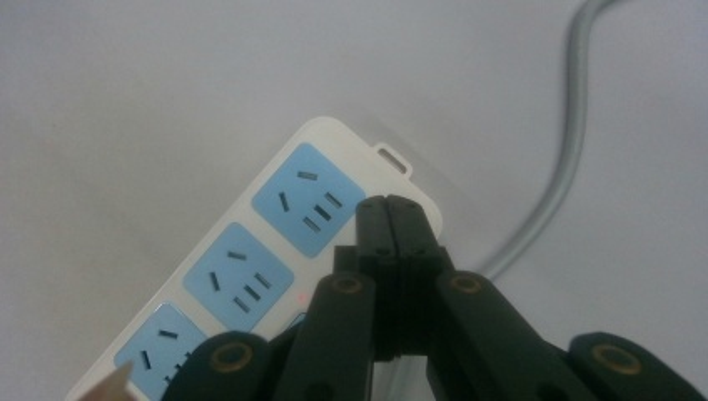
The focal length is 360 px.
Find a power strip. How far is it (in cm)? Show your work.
Location: (239, 288)
Opposite edges: (115, 338), (403, 159)
Span in the image = sqrt((403 - 115)**2 + (338 - 159)**2) = 339 px
Physical span ~ 14.2 cm
Distance = focal length * physical span / span in the image = 360 * 14.2 / 339 = 15.1 cm
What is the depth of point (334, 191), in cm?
14.2
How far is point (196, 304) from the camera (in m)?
0.143
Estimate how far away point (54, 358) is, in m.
0.175
